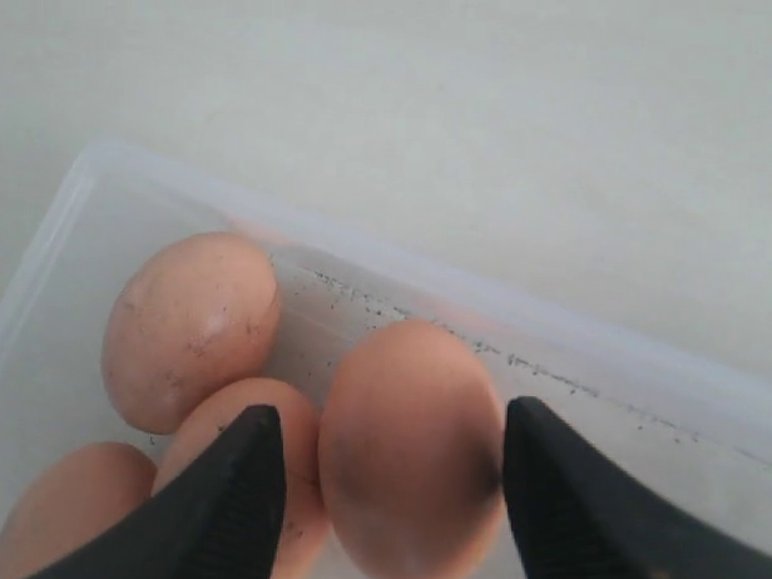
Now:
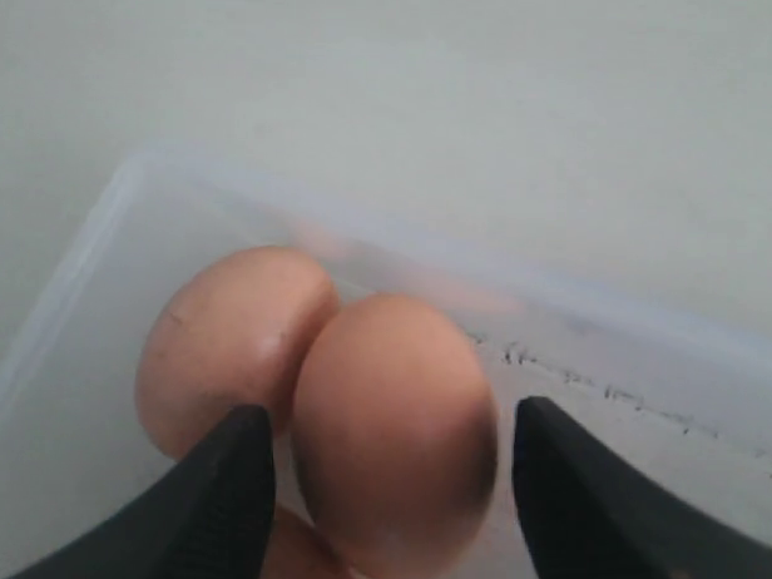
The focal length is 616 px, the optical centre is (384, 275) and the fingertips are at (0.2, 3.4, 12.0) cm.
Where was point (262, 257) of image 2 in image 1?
[211, 246]
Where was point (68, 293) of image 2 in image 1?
[37, 275]
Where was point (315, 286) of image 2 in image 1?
[262, 273]
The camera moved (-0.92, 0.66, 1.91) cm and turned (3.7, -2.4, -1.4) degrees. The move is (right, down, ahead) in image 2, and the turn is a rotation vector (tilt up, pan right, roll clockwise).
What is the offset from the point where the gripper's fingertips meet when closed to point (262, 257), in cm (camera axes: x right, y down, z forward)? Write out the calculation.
Same point in image 1: (211, 246)
Lens distortion: small
With the camera's turn undone = (211, 246) rotated by (-3.7, 2.4, 1.4) degrees = (239, 282)
Parallax in y = 282 - 257 = 25 px
Pixels from centre = 282 - 275 = 7 px
Depth = (focal length * move down - pixels from centre * move ahead) / parallax = (616 * 0.66 - 7 * 1.91) / 25 = (406.56 - 13.37) / 25 = 393.19 / 25 = 15.7 cm
Right of the camera = (x - centre x) * depth / focal length = (262 - 384) * 15.7 / 616 = -3.1 cm
Down from the camera = (y - centre y) * depth / focal length = (257 - 275) * 15.7 / 616 = -0.5 cm
Offset = (right, down, depth) - fingertips = (-3.1, -0.5, 15.7) - (0.2, 3.4, 12.0) = (-3.3, -3.9, 3.7) cm
Between the fingers? no
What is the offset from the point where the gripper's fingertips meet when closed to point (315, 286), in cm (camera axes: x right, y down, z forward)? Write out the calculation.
Same point in image 1: (262, 273)
Lens distortion: small
With the camera's turn undone = (262, 273) rotated by (-3.7, 2.4, 1.4) degrees = (288, 310)
Parallax in x = 288 - 315 = -27 px
Pixels from centre = 288 - 384 = -96 px
Depth = (focal length * move right - pixels from centre * move ahead) / parallax = (616 * (-0.92) - (-96) * 1.91) / (-27) = (-566.72 - (-183.36)) / (-27) = -383.36 / (-27) = 14.2 cm
Right of the camera = (x - centre x) * depth / focal length = (315 - 384) * 14.2 / 616 = -1.6 cm
Down from the camera = (y - centre y) * depth / focal length = (286 - 275) * 14.2 / 616 = 0.3 cm
Offset = (right, down, depth) - fingertips = (-1.6, 0.3, 14.2) - (0.2, 3.4, 12.0) = (-1.8, -3.1, 2.2) cm
Between the fingers? no
